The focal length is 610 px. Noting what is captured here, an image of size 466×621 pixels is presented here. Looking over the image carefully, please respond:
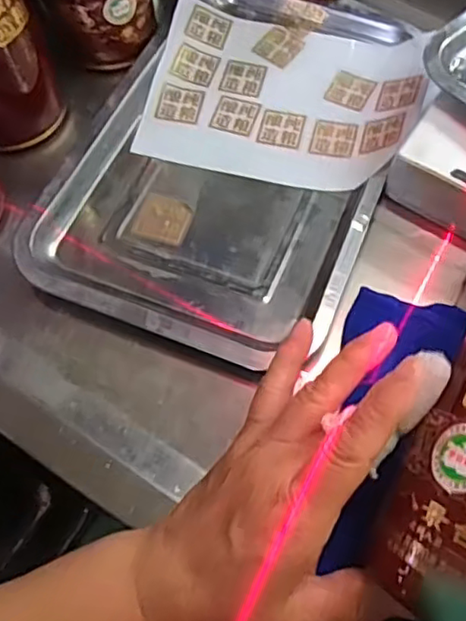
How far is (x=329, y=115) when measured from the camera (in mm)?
442

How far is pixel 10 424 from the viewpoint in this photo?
0.365 m

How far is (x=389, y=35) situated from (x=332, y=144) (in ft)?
0.371

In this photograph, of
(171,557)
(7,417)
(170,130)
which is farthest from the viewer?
(170,130)

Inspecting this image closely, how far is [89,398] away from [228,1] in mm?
327

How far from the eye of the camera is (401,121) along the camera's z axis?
1.343 ft

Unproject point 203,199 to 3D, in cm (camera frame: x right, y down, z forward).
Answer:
(-1.9, -7.8, 42.2)

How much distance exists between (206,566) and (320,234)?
217mm

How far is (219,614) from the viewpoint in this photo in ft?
0.847

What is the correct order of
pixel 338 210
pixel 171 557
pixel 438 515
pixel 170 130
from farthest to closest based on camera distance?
pixel 170 130, pixel 338 210, pixel 171 557, pixel 438 515

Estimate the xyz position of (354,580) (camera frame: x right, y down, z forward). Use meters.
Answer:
(0.051, 0.109, 0.256)

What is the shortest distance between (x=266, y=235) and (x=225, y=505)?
0.634ft

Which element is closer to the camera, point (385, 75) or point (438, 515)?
point (438, 515)

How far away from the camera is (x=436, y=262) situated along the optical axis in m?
0.387

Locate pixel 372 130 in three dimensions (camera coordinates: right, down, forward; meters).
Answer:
(0.100, -0.129, 0.419)

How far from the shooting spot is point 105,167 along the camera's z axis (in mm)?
433

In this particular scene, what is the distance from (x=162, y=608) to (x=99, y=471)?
0.100m

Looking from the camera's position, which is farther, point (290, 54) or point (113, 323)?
point (290, 54)

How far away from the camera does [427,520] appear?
0.230 meters

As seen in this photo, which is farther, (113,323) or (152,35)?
(152,35)

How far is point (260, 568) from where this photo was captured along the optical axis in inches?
9.77

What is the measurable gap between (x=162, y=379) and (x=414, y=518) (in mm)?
181

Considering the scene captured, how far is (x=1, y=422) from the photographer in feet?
1.200
